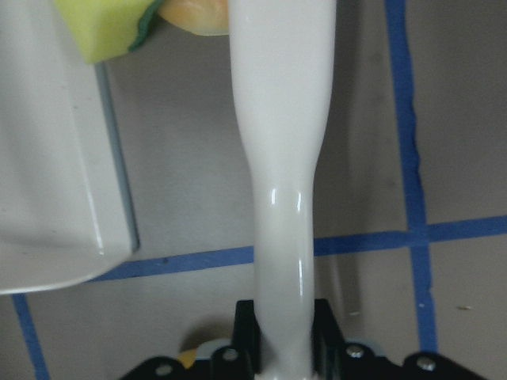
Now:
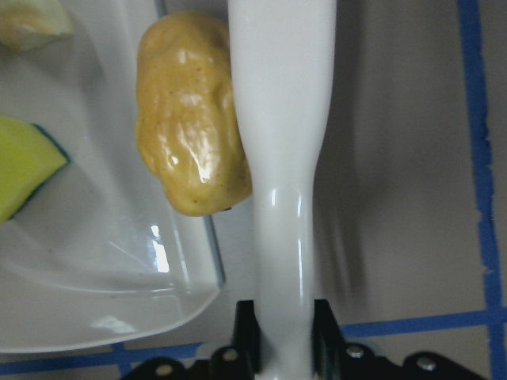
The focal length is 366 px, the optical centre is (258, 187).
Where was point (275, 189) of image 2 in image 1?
moved
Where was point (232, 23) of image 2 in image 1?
moved
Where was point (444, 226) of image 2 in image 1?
out of view
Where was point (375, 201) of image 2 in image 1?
out of view
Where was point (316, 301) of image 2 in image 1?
on the gripper
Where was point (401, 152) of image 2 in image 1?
out of view
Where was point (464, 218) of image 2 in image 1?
out of view
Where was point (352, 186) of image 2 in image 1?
out of view
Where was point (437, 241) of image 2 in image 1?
out of view
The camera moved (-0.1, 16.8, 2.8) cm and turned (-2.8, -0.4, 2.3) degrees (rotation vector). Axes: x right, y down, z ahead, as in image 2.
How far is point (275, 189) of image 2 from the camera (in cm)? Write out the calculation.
Match in image 1: it moved, so can't triangulate
Depth ≈ 13.2 cm
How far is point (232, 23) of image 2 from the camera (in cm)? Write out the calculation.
Match in image 1: it moved, so can't triangulate
Depth ≈ 13.0 cm
